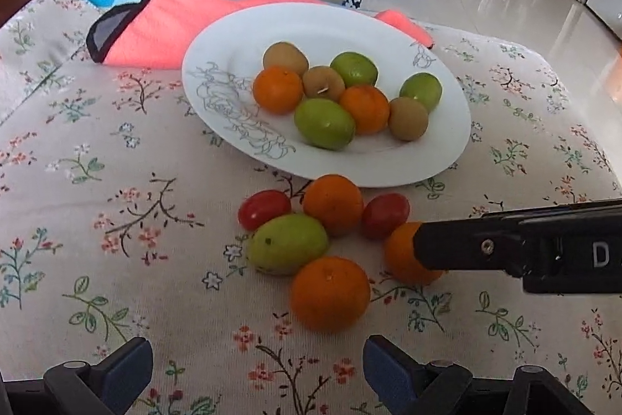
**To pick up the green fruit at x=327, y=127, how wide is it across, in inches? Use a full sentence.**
The green fruit at x=327, y=127 is approximately 1.4 inches in width.

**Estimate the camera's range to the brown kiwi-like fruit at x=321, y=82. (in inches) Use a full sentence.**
In this image, the depth of the brown kiwi-like fruit at x=321, y=82 is roughly 9.4 inches.

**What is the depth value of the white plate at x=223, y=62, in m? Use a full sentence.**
Looking through the camera, the white plate at x=223, y=62 is about 0.267 metres away.

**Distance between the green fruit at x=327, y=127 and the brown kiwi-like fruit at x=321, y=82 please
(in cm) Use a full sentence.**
The 3D distance between the green fruit at x=327, y=127 and the brown kiwi-like fruit at x=321, y=82 comes to 3.8 centimetres.

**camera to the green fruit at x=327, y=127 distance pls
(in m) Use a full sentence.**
Looking through the camera, the green fruit at x=327, y=127 is about 0.223 metres away.

